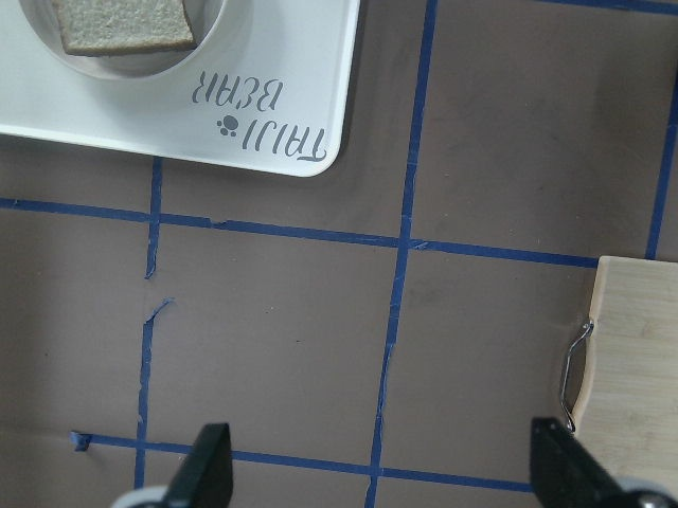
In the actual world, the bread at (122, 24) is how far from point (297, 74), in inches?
6.2 inches
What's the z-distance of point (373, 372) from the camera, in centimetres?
49.5 centimetres
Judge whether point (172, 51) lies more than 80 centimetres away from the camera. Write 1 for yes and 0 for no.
0
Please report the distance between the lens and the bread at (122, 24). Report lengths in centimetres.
42.8 centimetres
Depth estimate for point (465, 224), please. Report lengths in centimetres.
47.3 centimetres
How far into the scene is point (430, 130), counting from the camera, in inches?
18.2 inches
